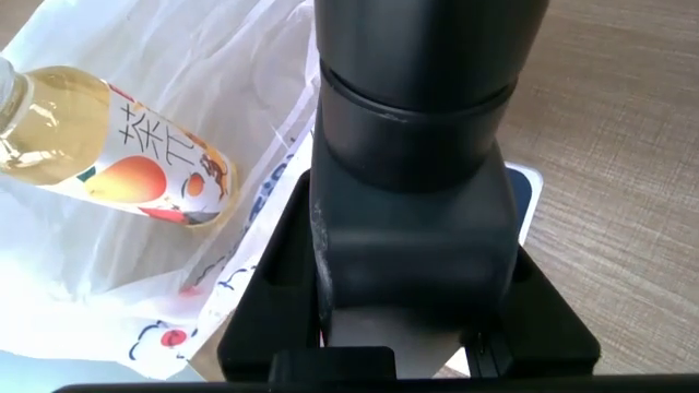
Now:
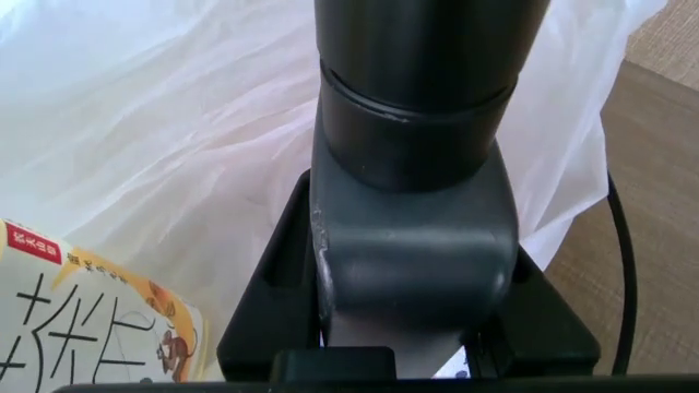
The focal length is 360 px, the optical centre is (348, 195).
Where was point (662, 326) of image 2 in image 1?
[527, 86]
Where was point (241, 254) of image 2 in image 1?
[240, 124]
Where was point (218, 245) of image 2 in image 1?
[225, 122]
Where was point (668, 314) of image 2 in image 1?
[533, 77]
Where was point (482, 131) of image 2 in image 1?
on the gripper
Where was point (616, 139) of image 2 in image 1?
out of view
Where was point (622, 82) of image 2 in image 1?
out of view
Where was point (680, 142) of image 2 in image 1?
out of view
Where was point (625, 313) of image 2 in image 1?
hidden
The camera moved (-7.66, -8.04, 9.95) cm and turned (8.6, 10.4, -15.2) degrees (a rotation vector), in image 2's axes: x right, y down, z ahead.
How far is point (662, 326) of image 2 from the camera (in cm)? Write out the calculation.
In image 1: (527, 86)
Lens distortion: small
Without the rotation = (527, 86) rotated by (-8.6, -10.4, 15.2) degrees = (462, 185)
Parallax in x = 462 - 662 = -200 px
Pixels from centre = 462 - 348 = 114 px
Depth = (focal length * move right - pixels from centre * move ahead) / parallax = (360 * (-7.66) - 114 * 9.95) / (-200) = (-2757.6 - 1134.3) / (-200) = -3891.9 / (-200) = 19.5 cm
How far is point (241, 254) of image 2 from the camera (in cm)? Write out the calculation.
In image 1: (240, 124)
Lens distortion: small
Without the rotation = (240, 124) rotated by (-8.6, -10.4, 15.2) degrees = (185, 140)
Parallax in y = 140 - 254 = -114 px
Pixels from centre = 140 - 195 = -55 px
Depth = (focal length * move down - pixels from centre * move ahead) / parallax = (360 * (-8.04) - (-55) * 9.95) / (-114) = (-2894.4 - (-547.25)) / (-114) = -2347.15 / (-114) = 20.6 cm
